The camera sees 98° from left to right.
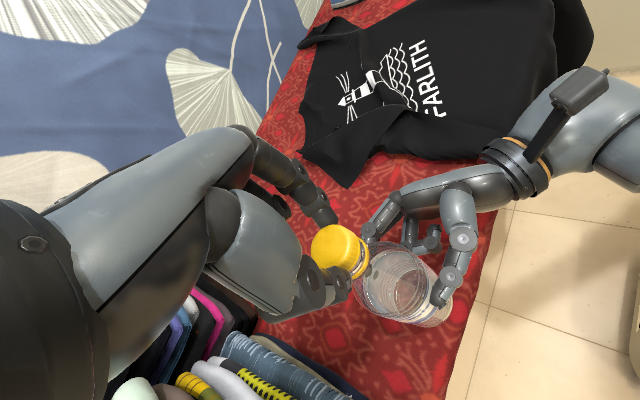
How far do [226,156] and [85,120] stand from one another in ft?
1.971

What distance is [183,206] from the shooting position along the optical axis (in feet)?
0.234

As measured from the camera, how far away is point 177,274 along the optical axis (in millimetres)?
64

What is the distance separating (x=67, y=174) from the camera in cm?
51.6

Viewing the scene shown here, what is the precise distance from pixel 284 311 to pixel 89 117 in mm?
627

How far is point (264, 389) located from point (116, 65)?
62.0 cm

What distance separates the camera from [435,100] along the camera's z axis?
44.9 cm

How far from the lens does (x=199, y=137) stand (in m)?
0.103

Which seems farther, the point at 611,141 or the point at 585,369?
the point at 585,369

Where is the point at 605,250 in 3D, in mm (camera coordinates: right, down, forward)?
(838, 148, 820)

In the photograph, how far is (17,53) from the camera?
1.460ft

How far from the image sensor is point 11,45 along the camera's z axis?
440mm

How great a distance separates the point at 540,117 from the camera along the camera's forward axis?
0.248 meters

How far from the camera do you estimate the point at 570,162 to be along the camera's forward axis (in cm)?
24.1

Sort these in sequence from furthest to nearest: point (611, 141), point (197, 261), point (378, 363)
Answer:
1. point (378, 363)
2. point (611, 141)
3. point (197, 261)

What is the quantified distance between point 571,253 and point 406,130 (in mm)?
817

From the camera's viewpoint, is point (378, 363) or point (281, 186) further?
point (378, 363)

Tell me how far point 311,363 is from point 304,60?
0.708 m

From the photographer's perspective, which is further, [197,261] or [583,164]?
[583,164]

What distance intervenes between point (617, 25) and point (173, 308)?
137.3 centimetres

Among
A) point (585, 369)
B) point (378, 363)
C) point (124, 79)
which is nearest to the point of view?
point (378, 363)

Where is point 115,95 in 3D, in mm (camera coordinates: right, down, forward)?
(-401, -205, 548)

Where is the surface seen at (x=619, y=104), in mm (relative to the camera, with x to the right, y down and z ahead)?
(232, -74, 216)
